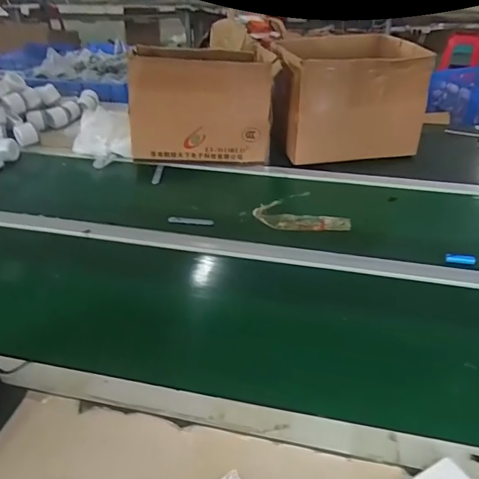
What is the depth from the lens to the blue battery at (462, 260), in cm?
80.3
